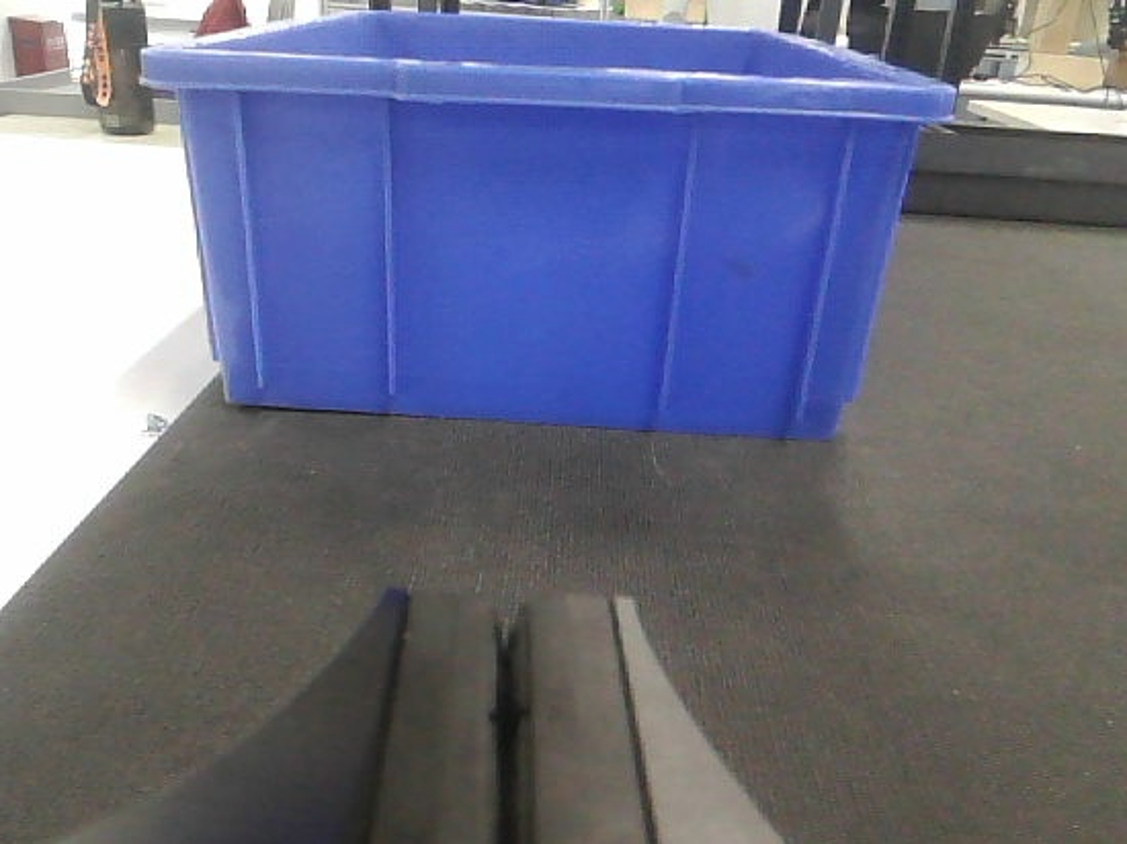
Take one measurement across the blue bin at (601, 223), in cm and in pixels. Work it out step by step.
Real span ≈ 32.8 cm
Opposite edges: (191, 199), (892, 241)
Apparent span = √((892 − 191)² + (241 − 199)²) = 702 px
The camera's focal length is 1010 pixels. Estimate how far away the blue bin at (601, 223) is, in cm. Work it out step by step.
Distance = focal length × real span ÷ apparent span = 1010 × 32.8 ÷ 702 = 47.2 cm
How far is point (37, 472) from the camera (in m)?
0.49
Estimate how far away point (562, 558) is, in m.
0.40
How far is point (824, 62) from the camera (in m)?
0.57
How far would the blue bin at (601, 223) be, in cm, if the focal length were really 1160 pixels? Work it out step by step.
Distance = focal length × real span ÷ apparent span = 1160 × 32.8 ÷ 702 = 54.2 cm
